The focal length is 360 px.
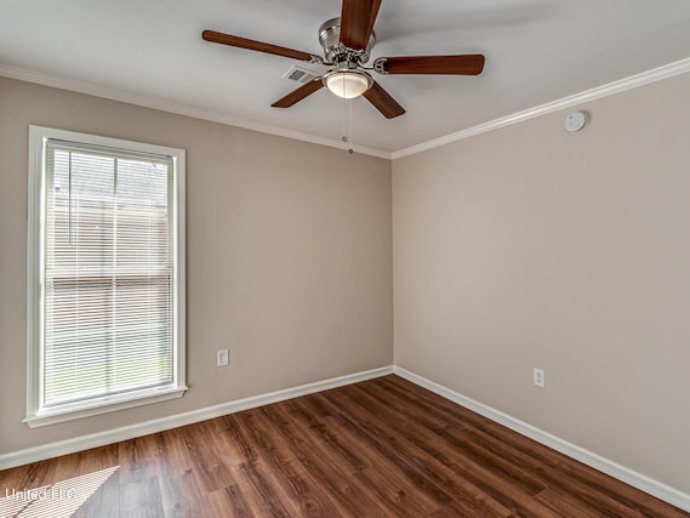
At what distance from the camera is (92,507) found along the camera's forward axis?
1924 mm

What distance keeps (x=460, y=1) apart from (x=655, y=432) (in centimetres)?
250

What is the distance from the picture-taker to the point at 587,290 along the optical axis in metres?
2.28

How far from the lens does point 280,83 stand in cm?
229

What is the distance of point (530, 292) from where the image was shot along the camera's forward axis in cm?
260

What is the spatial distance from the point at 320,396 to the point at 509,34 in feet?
9.98

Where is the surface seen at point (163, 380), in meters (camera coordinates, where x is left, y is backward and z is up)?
(1.36, -2.73, -0.91)

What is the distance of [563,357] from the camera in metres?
2.40

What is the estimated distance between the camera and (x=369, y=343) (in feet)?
12.3

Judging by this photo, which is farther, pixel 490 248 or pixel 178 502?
pixel 490 248

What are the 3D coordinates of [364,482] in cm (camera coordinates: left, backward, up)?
(-12, -210, -132)

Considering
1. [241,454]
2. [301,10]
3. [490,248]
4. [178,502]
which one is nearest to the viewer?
[301,10]

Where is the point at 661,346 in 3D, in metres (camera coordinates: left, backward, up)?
(-1.80, -1.96, -0.50)

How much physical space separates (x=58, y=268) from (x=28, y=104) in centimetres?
103

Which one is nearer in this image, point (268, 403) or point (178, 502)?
point (178, 502)

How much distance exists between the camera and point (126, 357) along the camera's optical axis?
259 cm

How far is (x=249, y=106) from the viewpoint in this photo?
106 inches

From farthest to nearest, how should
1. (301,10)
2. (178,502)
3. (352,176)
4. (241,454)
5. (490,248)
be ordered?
(352,176) > (490,248) > (241,454) > (178,502) > (301,10)

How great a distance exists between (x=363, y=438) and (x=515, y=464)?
1019 mm

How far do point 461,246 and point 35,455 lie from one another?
337 centimetres

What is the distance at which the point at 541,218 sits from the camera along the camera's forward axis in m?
2.53

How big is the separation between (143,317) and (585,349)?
3.08 m

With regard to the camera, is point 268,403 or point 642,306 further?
point 268,403
